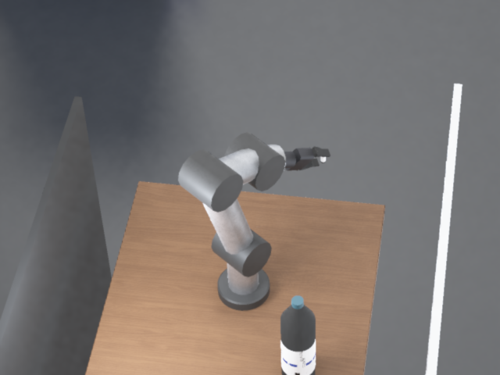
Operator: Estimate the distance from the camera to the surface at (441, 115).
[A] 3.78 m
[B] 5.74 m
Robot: B
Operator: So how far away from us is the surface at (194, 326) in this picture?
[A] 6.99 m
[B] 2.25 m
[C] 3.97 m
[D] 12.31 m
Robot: C
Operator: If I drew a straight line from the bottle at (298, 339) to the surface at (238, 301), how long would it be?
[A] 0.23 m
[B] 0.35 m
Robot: B
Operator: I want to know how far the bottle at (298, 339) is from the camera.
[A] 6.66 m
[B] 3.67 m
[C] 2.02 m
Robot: B
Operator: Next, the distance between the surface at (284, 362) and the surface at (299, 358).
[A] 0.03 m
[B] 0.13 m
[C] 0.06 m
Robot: C
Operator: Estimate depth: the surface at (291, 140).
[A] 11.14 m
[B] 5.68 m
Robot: B
